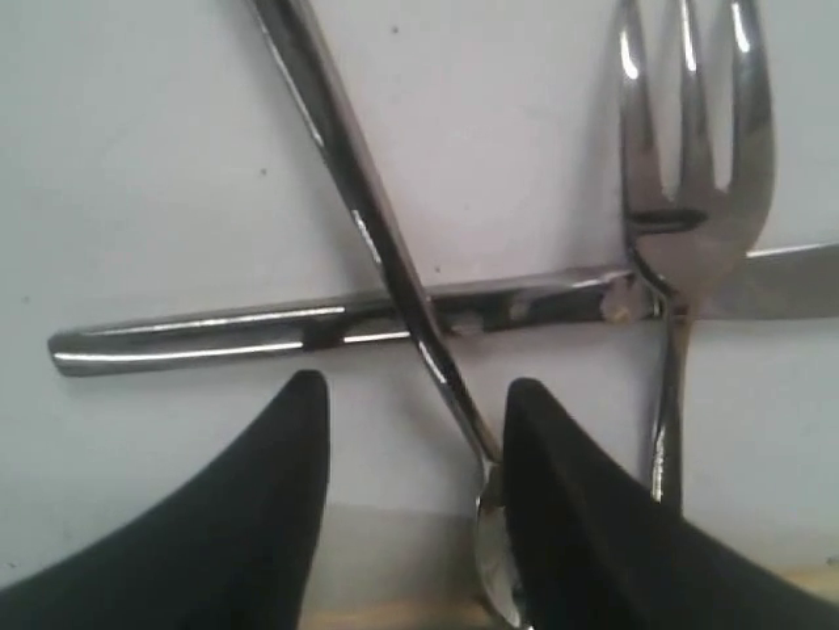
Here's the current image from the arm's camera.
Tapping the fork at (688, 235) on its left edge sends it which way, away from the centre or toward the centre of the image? away from the centre
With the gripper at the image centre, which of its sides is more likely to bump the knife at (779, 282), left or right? right
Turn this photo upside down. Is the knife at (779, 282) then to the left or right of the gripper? left
